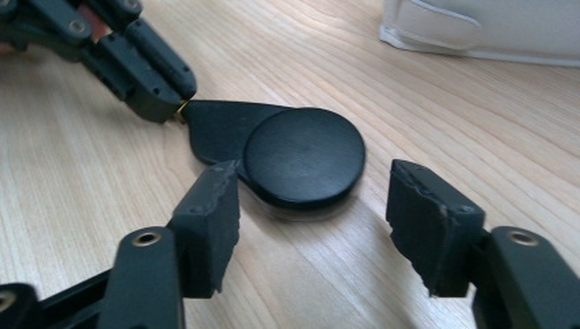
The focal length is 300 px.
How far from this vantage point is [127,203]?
126 millimetres

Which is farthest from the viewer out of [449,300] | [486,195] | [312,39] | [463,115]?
[312,39]

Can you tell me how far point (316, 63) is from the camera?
0.172 meters

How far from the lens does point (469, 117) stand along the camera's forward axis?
0.142m

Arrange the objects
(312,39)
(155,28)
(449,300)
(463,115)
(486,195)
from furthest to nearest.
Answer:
(155,28) > (312,39) > (463,115) > (486,195) > (449,300)

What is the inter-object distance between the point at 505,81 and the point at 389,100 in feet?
0.206

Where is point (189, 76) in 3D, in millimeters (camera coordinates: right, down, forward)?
(-49, -43, 146)

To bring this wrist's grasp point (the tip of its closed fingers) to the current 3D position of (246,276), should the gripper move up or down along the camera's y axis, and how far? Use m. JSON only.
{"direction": "down", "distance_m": 0.033}

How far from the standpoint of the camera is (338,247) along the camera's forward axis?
0.110 metres

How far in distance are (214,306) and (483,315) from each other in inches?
3.10

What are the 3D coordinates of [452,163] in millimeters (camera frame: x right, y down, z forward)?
(70, 0, 127)

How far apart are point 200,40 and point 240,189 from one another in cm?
12.8

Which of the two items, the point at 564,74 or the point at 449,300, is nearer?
the point at 449,300

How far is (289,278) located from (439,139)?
3.60 inches

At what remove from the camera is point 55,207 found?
0.127 metres

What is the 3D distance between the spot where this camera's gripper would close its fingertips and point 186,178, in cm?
5.7

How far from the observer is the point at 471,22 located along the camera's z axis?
140 millimetres

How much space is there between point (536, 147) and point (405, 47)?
8.4 centimetres

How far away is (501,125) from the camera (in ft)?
0.451

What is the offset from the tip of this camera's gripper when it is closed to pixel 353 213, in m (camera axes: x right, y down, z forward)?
(0.016, 0.013, 0.005)

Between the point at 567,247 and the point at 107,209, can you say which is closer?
the point at 567,247

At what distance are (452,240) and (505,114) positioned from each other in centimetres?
11.0

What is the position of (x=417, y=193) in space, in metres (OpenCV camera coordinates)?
(0.033, 0.008, 0.076)

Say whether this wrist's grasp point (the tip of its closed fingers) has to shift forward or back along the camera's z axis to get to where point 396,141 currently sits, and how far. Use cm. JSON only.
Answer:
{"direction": "forward", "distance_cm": 2.4}

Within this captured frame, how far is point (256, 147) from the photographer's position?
0.340ft

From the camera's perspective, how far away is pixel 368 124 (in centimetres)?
14.3

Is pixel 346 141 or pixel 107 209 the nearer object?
pixel 346 141
